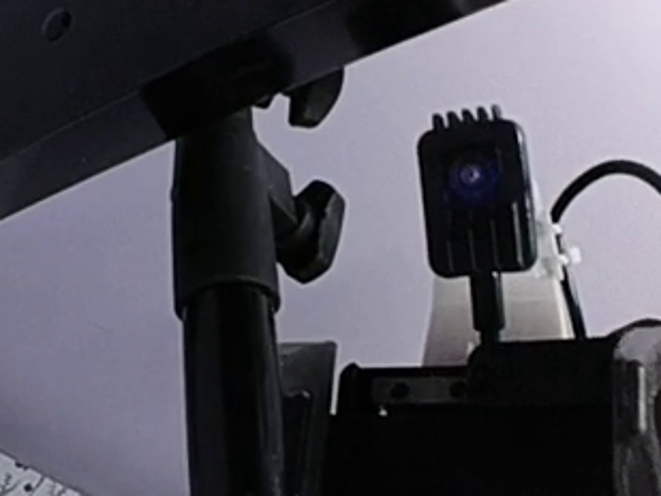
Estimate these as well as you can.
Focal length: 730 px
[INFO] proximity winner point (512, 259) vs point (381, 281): point (512, 259)
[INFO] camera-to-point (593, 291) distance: 56.1 centimetres
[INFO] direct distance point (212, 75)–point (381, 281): 46.0 centimetres
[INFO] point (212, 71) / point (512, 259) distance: 13.0 centimetres
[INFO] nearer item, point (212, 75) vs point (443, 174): point (212, 75)
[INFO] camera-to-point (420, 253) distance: 57.2 centimetres
